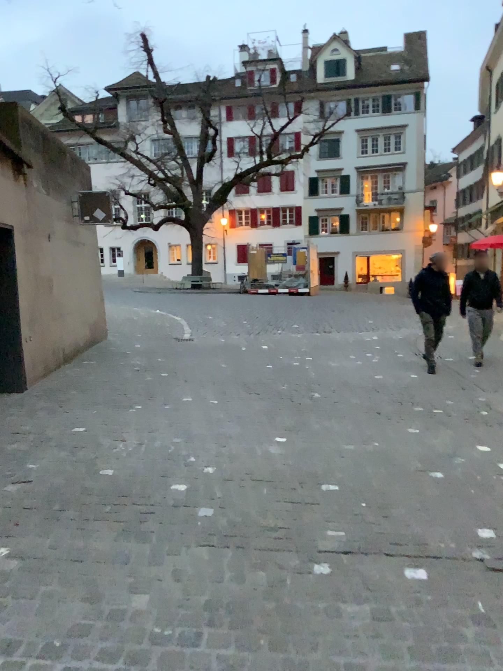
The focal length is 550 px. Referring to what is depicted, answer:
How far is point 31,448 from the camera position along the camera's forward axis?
4.21 m

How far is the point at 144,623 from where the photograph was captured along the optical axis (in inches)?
83.4

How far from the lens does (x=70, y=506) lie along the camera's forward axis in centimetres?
317

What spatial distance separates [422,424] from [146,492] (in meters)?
2.64

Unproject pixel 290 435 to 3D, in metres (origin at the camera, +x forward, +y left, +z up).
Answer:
(4.60, -0.34, -0.89)

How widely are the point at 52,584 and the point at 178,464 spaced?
1571 millimetres

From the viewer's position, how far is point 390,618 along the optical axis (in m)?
2.17

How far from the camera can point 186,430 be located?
471 centimetres

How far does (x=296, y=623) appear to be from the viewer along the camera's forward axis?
2139 millimetres

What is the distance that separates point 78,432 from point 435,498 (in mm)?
2831

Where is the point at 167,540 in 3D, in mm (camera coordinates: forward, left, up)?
(2783, 416, -1065)

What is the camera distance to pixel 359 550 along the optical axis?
8.89ft

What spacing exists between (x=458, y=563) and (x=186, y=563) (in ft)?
4.19

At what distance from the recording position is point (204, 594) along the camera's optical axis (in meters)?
2.32

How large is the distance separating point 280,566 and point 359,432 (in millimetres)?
2268

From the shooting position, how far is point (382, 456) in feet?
13.5

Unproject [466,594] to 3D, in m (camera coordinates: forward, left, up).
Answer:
(2.34, -0.91, -1.13)
